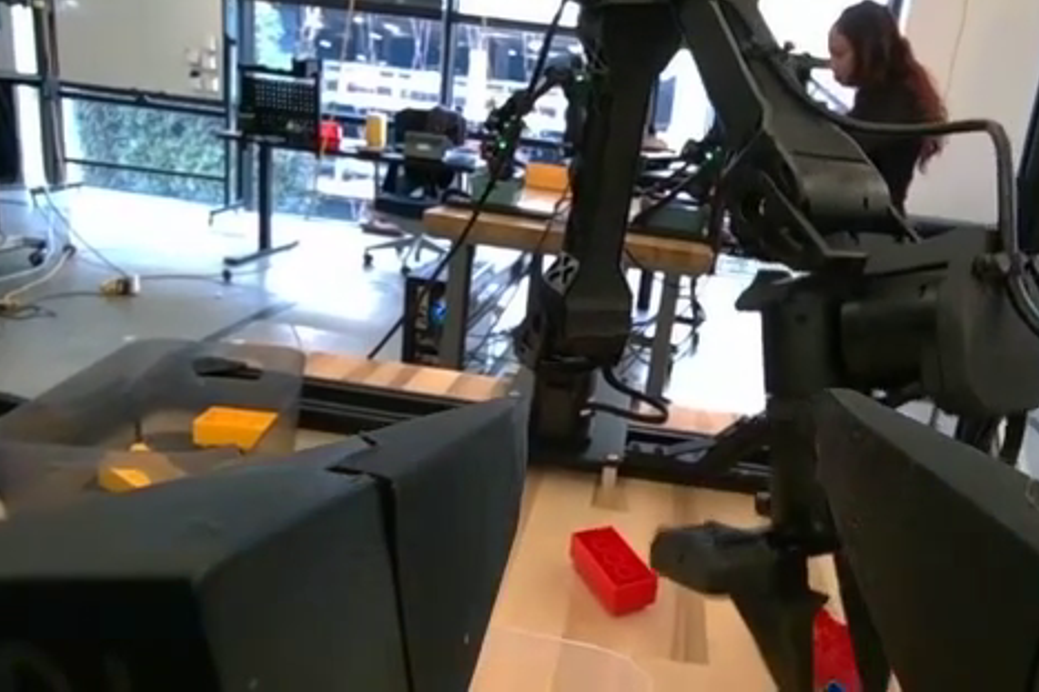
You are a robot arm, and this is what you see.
Tell me: the yellow block near (225, 426) or the red block near (609, 566), which is nearer the camera?
the red block

The length of the red block near (609, 566) is what? Round it. Say it as you would aloud.
three inches

2.7 inches wide hole, the red block near (609, 566) pass or not
yes

Compute the norm of the vector from the red block near (609, 566) to the yellow block near (225, 426). Round it. Say it as you would aloud.
thirteen inches

